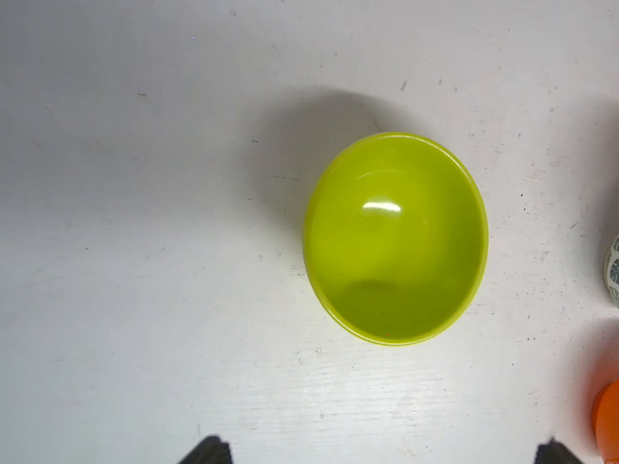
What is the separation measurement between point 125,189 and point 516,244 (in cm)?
27.3

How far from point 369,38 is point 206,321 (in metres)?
0.206

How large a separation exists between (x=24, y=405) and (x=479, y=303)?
28.5cm

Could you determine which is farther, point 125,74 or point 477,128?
point 477,128

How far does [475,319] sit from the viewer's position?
0.265 meters

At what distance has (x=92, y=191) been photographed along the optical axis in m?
0.235

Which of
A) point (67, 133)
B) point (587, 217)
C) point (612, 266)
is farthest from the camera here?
point (587, 217)

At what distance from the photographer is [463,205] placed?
0.694 ft

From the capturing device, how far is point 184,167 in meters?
0.241

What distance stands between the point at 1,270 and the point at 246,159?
0.134m

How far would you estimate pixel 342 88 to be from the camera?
0.834 feet

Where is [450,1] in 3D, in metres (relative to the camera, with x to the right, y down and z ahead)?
(0.107, -0.163, 0.267)

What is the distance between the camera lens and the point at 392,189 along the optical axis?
0.769 ft

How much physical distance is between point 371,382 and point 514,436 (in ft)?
0.452

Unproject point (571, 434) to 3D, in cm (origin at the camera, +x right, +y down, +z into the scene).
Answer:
(23.0, 16.9, 27.6)

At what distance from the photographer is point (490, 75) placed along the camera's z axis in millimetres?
270

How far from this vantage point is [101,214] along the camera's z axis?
0.235 meters

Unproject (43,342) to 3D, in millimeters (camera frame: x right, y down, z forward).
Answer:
(-138, 57, 230)

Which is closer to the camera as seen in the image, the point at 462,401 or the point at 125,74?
the point at 125,74

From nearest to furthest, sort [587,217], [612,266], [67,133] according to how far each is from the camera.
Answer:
[67,133] < [612,266] < [587,217]

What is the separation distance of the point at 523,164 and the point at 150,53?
269mm

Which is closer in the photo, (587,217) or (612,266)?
(612,266)

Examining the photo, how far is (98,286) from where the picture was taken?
0.234 meters
